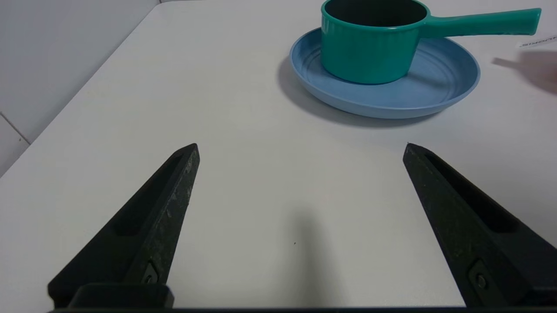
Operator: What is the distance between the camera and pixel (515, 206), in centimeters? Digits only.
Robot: 20.0
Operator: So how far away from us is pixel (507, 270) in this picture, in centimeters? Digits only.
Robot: 6.7
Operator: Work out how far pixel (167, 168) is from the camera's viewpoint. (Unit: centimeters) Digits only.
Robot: 10.2
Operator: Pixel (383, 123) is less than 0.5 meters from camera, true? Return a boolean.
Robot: True
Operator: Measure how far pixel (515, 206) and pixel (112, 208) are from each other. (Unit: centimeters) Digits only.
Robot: 29.6
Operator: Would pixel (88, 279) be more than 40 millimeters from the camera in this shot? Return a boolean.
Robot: True
